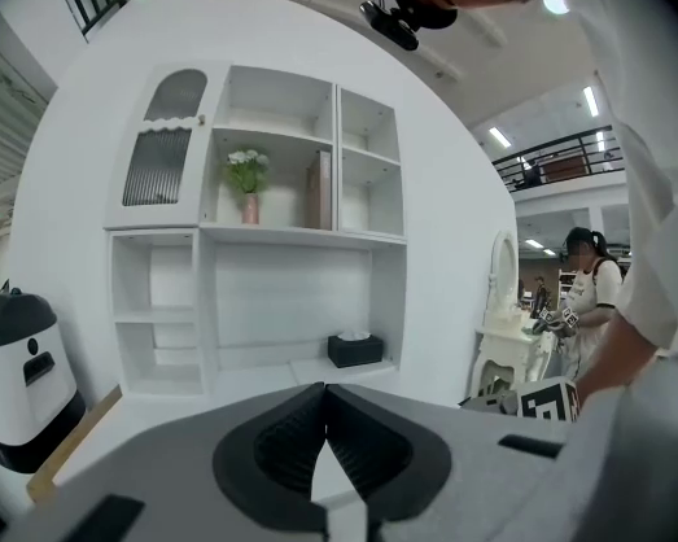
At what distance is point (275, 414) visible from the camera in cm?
6.0

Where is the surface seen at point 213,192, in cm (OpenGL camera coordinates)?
(-42.2, 27.8, -57.4)

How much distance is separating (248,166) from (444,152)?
1.314 m

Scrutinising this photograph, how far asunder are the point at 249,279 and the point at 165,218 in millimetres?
384

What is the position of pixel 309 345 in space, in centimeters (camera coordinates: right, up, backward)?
(-12.6, -32.0, -79.3)

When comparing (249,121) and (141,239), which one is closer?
(141,239)

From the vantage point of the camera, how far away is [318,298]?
83.2cm

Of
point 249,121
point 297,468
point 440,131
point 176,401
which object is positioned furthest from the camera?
point 440,131

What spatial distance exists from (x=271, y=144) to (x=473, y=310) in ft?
5.287

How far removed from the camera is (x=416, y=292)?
3.428 ft

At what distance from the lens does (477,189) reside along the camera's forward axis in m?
1.394

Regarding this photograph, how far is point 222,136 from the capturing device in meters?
0.496

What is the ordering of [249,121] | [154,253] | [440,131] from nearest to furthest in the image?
[154,253]
[249,121]
[440,131]

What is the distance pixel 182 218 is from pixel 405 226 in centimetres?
72.5

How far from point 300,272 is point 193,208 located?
46.9cm

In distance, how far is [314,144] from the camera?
0.602 m

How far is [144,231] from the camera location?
14.90 inches

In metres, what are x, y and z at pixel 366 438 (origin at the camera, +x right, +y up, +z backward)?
(0.012, -0.066, -0.062)

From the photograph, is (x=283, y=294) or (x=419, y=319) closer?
(x=283, y=294)

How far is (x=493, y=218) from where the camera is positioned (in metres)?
1.499

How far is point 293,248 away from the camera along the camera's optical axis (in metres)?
0.795

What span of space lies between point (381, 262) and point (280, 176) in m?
0.568

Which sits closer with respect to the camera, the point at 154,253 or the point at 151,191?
the point at 151,191
